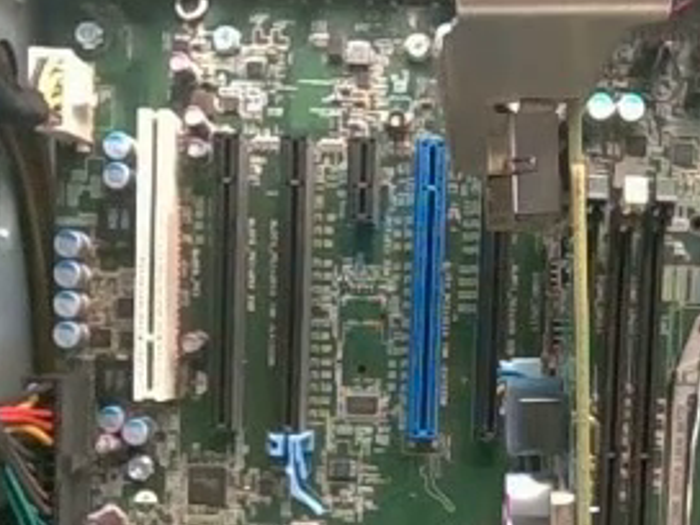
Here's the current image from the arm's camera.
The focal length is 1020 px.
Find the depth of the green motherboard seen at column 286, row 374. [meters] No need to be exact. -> 0.32 m
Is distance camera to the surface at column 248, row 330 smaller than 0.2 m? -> no
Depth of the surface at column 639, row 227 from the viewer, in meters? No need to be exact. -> 0.31 m
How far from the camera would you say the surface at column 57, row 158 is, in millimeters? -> 330 mm
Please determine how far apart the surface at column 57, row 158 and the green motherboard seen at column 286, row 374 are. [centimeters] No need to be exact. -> 10 cm
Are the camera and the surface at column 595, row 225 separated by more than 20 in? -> no
